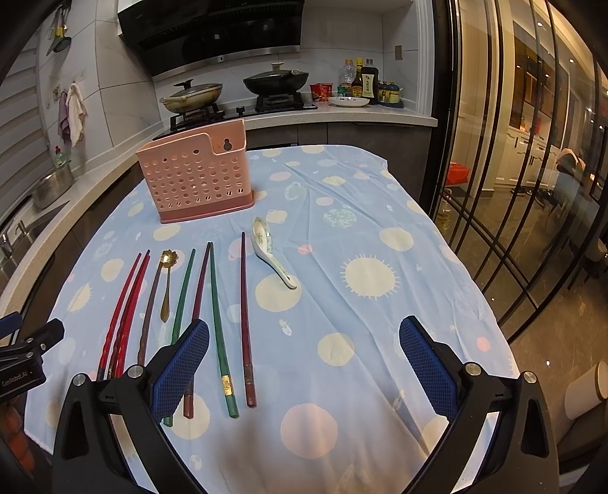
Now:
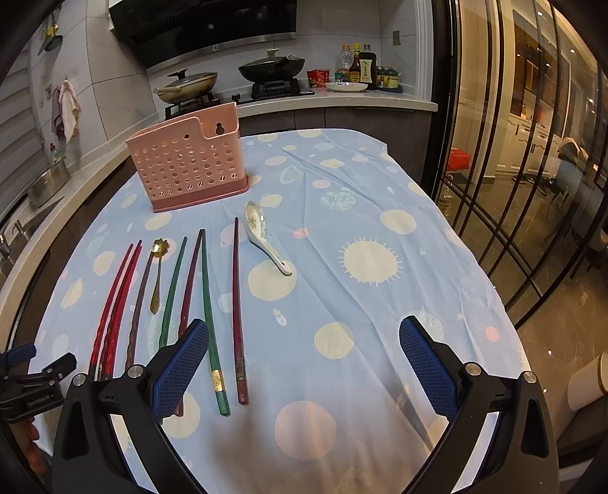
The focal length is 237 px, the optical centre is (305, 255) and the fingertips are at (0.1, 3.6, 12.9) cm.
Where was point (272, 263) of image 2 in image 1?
[278, 277]
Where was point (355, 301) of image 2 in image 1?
[355, 313]
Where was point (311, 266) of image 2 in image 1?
[315, 281]
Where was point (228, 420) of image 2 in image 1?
[237, 421]
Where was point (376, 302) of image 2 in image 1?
[374, 315]
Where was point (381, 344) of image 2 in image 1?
[379, 354]
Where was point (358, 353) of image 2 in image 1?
[358, 361]
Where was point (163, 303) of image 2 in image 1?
[173, 312]
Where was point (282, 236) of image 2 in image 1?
[287, 251]
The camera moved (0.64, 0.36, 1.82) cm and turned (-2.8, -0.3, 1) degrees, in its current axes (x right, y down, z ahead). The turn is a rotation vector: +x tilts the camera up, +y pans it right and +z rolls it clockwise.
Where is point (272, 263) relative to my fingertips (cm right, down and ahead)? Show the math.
Match in image 1: (278, 277)
Lens distortion: small
With the camera's turn undone = (278, 277) rotated by (2.8, 0.3, -1) degrees = (280, 266)
Shift in x = 280 - 272 = 8 px, too small to triangulate
Depth ~ 25.8 cm
Right of the camera = (x - centre x) * depth / focal length = (272 - 305) * 25.8 / 237 = -3.6 cm
Down from the camera = (y - centre y) * depth / focal length = (263 - 255) * 25.8 / 237 = 0.9 cm
Offset = (right, down, depth) - fingertips = (-3.6, 0.9, 25.8) - (0.1, 3.6, 12.9) = (-3.7, -2.7, 12.9) cm
Between the fingers? no
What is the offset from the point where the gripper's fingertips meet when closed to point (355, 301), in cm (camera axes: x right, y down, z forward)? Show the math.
Match in image 1: (355, 313)
Lens distortion: small
With the camera's turn undone = (355, 313) rotated by (2.8, 0.3, -1) degrees = (357, 300)
Shift in x = 357 - 355 = 2 px, too small to triangulate
Depth ~ 21.8 cm
Right of the camera = (x - centre x) * depth / focal length = (355 - 305) * 21.8 / 237 = 4.6 cm
Down from the camera = (y - centre y) * depth / focal length = (301 - 255) * 21.8 / 237 = 4.2 cm
Offset = (right, down, depth) - fingertips = (4.6, 4.2, 21.8) - (0.1, 3.6, 12.9) = (4.5, 0.6, 8.9) cm
Between the fingers? no
